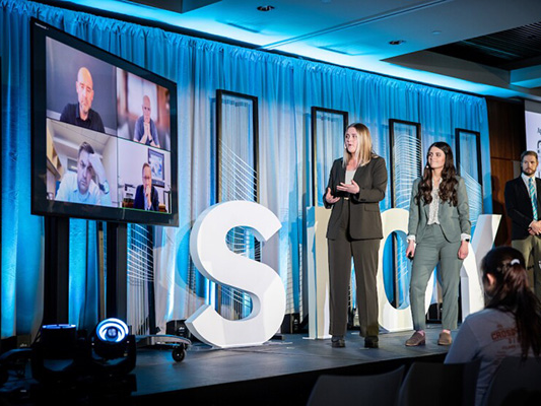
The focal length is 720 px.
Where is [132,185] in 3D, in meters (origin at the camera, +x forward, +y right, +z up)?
(4.42, -0.84, 0.11)

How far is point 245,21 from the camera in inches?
226

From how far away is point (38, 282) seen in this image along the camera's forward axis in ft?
16.4

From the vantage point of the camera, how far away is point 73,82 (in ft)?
12.9

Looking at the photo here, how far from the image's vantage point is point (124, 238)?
4.41m

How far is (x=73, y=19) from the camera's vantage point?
5.35 meters

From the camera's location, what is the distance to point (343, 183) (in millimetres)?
4719

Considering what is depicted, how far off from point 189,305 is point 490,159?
14.6 feet

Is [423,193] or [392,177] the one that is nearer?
[423,193]

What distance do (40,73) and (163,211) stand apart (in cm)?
139

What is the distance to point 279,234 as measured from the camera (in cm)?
650

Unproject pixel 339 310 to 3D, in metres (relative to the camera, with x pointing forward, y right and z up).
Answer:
(4.81, 0.46, -0.71)

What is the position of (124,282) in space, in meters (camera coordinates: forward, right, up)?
(4.34, -0.88, -0.48)

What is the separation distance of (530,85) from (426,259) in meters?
4.27

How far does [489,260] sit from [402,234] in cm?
428

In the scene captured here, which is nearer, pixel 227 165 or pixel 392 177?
pixel 227 165

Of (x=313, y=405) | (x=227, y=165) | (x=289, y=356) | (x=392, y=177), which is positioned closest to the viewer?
(x=313, y=405)

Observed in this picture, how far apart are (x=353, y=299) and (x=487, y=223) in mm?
1603

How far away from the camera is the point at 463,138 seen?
823 centimetres

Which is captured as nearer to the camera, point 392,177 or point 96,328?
point 96,328

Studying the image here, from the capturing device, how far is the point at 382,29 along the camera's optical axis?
6.00m

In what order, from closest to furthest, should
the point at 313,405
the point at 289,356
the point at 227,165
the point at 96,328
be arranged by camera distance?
the point at 313,405 < the point at 96,328 < the point at 289,356 < the point at 227,165

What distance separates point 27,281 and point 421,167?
4417mm
